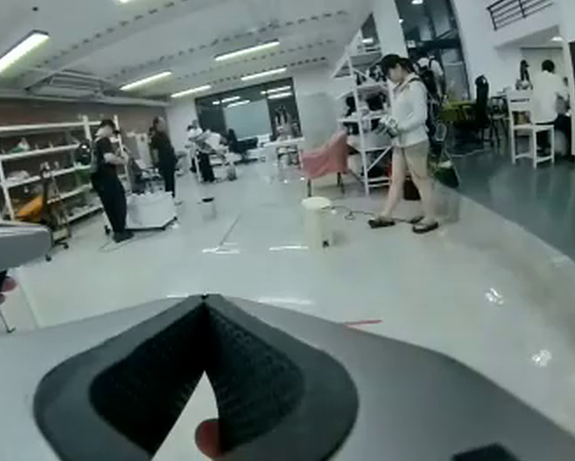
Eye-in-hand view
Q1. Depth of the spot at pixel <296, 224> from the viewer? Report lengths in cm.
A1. 314.8

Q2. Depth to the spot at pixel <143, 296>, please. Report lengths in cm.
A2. 194.8

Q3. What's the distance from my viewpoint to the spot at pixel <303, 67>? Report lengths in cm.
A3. 482.5

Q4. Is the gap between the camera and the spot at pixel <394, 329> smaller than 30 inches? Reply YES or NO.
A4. NO

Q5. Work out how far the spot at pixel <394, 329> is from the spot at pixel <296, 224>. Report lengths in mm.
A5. 1808

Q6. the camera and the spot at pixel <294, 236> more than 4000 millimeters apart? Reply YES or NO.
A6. NO

